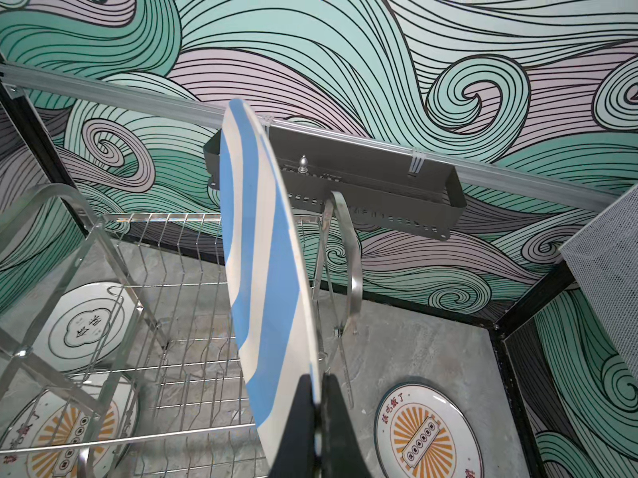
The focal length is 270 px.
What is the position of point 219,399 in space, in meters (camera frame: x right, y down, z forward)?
(-0.192, 0.292, 0.524)

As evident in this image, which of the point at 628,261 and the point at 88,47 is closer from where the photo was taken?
the point at 628,261

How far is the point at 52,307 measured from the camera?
283 mm

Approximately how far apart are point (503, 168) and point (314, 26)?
1.267 ft

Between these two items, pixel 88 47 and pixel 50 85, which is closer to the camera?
pixel 88 47

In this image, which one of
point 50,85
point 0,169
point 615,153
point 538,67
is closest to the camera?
point 538,67

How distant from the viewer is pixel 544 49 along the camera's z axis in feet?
1.213

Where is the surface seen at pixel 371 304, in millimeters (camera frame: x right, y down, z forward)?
(140, 163, 715)

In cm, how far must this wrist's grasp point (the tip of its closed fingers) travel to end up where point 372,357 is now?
57.5

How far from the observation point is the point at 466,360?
2.104 feet

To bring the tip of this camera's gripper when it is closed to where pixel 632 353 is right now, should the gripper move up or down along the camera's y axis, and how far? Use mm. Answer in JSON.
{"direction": "down", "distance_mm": 96}

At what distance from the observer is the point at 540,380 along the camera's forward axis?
24.02 inches

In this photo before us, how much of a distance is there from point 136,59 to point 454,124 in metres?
0.569

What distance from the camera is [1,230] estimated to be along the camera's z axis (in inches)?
9.22

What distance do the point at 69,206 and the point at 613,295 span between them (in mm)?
1176

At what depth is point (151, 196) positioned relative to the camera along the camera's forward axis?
69.6cm

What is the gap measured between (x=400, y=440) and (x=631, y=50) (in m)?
0.663

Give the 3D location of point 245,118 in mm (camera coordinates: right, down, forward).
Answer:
(-35, -55, 129)

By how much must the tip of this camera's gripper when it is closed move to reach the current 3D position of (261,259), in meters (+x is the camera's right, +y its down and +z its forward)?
(-0.026, -0.040, 0.035)

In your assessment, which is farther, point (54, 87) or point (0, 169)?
point (0, 169)

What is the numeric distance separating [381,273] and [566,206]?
1.291ft

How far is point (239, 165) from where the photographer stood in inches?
5.78

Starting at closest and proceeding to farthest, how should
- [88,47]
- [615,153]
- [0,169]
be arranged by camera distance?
[615,153]
[88,47]
[0,169]

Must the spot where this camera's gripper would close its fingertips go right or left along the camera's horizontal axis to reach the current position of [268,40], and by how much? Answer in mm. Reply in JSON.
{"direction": "left", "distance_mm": 78}

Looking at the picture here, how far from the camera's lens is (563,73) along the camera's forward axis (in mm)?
383

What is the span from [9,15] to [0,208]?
1.175 ft

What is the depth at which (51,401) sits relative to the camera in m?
0.481
